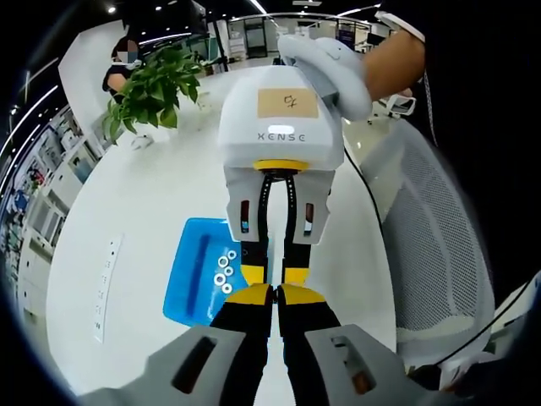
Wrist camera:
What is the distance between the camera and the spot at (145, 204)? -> Close to 37.4 cm.
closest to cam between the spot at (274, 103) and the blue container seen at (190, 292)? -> The closer one is the spot at (274, 103).
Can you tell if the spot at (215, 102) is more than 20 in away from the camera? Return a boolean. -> true
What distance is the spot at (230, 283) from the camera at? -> The depth is 25.5 cm.
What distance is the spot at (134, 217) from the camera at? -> 35.0 cm.
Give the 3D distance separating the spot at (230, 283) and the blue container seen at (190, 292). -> I get 7.1 cm.
